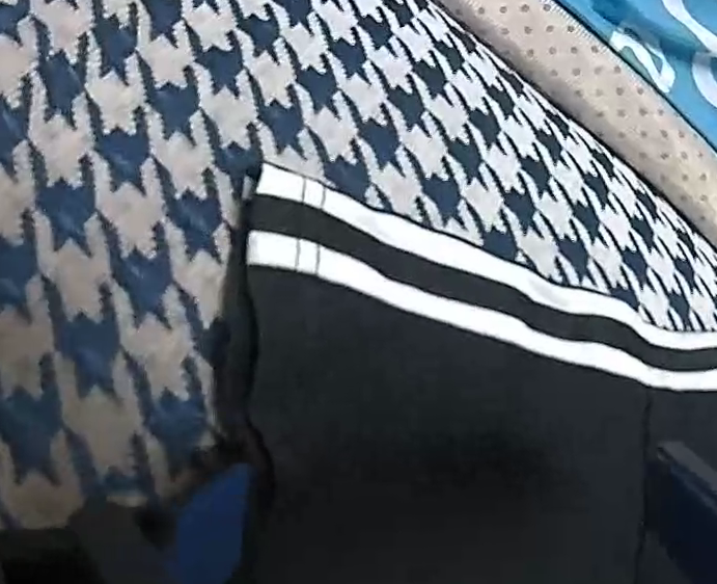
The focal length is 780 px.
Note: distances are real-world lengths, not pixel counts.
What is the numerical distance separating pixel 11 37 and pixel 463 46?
7.01 inches

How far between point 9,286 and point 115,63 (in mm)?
72

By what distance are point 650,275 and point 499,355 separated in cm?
10.0

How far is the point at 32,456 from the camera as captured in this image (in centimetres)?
14.0

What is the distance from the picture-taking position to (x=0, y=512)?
0.432ft

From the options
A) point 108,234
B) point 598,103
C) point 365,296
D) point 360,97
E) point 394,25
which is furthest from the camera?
point 598,103

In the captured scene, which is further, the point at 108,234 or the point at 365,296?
the point at 365,296

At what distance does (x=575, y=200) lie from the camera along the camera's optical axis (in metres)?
0.277

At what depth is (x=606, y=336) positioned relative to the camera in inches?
9.34

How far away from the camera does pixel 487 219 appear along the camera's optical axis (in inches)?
9.60

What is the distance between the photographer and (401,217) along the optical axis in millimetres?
218

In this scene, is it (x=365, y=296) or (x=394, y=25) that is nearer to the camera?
(x=365, y=296)

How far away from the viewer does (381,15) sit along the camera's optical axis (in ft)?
0.884

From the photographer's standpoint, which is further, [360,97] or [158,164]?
[360,97]

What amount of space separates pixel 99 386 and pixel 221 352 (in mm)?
31

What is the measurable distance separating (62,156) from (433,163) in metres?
0.119

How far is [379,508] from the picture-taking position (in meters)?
0.171

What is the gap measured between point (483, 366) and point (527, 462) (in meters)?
0.029

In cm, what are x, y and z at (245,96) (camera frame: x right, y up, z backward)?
(-3.3, 5.5, -21.3)

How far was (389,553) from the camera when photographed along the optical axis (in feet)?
0.548

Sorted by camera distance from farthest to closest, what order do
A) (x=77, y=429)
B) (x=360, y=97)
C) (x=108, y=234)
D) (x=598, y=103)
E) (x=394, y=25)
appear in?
(x=598, y=103) → (x=394, y=25) → (x=360, y=97) → (x=108, y=234) → (x=77, y=429)

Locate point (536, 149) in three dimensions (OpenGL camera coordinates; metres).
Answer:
(0.066, 0.053, -0.279)

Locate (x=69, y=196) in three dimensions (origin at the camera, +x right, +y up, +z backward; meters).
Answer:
(-0.068, 0.021, -0.170)
